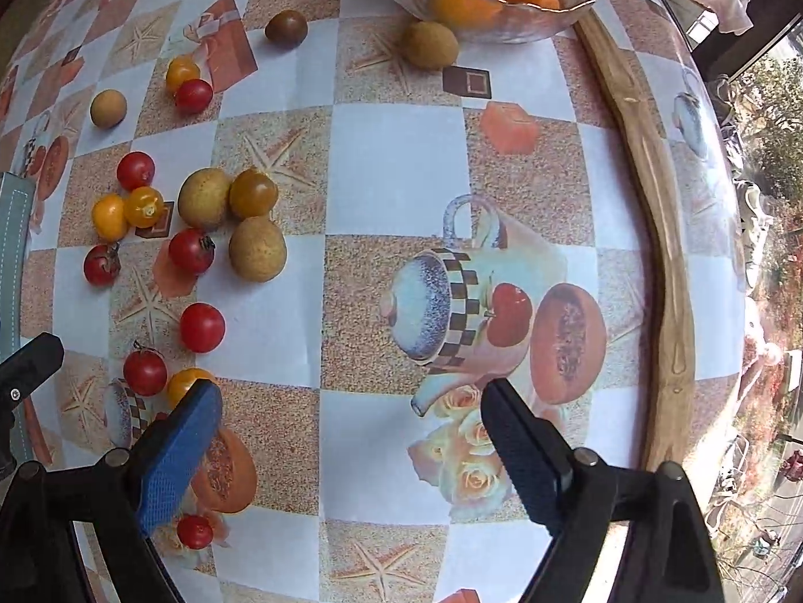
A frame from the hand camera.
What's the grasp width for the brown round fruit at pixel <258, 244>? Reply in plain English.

Looks like 2.4cm.

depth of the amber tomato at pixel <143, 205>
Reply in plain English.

The amber tomato at pixel <143, 205> sits about 15.1cm away.

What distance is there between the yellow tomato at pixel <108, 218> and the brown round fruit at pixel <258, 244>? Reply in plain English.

My estimate is 9.5cm.

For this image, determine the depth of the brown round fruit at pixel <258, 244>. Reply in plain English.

The brown round fruit at pixel <258, 244> sits about 13.4cm away.

